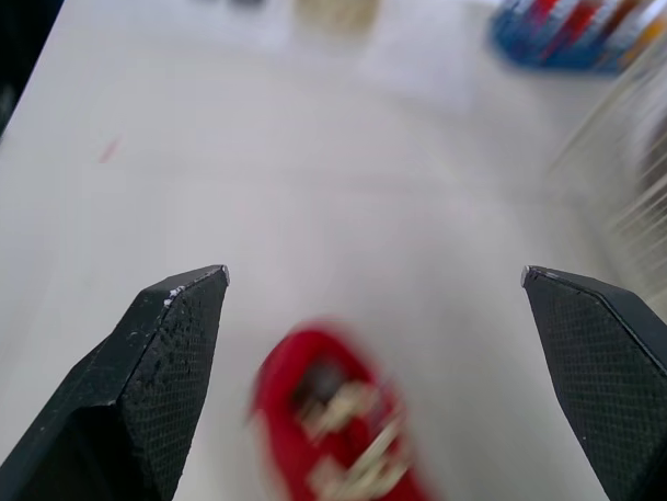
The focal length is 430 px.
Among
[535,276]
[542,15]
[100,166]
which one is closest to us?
[535,276]

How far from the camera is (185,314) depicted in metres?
0.075

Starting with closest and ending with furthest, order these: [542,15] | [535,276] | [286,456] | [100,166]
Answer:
[535,276]
[286,456]
[100,166]
[542,15]

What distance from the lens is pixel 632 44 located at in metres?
0.535

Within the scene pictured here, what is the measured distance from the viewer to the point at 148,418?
62 millimetres

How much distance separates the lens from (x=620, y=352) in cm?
6.7

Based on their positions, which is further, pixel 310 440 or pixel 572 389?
pixel 310 440

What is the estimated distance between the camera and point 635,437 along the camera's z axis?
0.209ft

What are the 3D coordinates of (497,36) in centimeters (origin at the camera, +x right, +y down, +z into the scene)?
(20.4, -26.5, 52.7)

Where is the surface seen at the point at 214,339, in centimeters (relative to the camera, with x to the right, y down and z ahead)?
(-2.5, 1.9, 9.1)

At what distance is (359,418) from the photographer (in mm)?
183

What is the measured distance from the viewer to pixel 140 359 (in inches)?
2.41

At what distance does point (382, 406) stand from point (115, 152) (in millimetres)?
253

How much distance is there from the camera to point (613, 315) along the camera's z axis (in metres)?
0.070

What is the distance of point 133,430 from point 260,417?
131mm

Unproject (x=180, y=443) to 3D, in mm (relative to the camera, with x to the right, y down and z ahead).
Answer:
(-26, 32, 72)

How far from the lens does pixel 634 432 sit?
0.210 feet

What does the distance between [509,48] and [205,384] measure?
1.847 feet

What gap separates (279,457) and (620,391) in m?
0.137

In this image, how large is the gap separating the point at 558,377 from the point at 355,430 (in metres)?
0.111

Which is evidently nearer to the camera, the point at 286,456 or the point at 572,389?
the point at 572,389

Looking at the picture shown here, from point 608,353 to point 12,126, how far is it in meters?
0.368

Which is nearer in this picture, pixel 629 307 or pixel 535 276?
pixel 629 307
